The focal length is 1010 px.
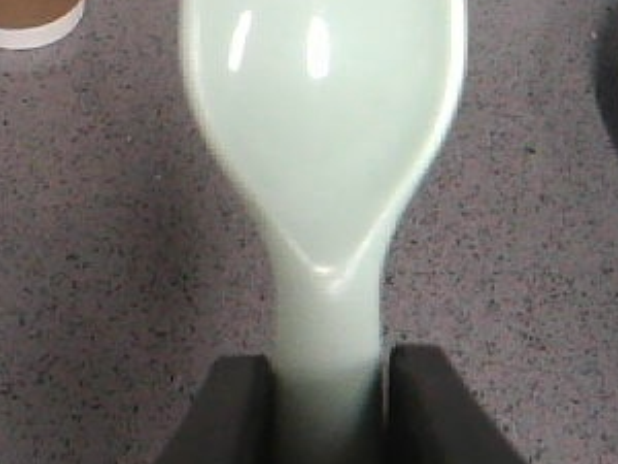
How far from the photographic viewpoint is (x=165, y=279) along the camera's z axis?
43.0 cm

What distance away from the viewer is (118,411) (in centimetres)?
40.1

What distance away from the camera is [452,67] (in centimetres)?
11.9

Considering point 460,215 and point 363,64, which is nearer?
point 363,64

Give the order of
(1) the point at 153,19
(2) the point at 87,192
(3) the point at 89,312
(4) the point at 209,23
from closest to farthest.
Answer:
(4) the point at 209,23
(3) the point at 89,312
(2) the point at 87,192
(1) the point at 153,19

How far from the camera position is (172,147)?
463 millimetres

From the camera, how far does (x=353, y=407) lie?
0.129m

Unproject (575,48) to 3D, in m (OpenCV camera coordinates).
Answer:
(0.137, -0.094, 0.516)

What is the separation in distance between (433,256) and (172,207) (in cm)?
13.5

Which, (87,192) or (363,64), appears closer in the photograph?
(363,64)

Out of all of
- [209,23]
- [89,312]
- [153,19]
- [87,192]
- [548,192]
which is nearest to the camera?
[209,23]

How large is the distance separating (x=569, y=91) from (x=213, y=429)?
435 millimetres

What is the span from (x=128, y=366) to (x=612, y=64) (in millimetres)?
285

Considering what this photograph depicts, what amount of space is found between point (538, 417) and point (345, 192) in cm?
28.7

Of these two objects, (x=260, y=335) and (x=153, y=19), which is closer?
(x=260, y=335)

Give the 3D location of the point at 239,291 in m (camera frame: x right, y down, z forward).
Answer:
(-0.029, 0.025, 0.432)

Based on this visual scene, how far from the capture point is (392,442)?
0.371 ft

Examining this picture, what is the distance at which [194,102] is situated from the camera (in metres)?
0.120

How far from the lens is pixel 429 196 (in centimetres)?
39.4

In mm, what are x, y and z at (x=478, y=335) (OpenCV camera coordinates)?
(66, 40, 399)

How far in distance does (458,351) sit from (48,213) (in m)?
0.185

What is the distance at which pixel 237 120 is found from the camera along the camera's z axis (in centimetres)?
12.0

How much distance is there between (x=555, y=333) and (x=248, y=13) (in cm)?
31.8
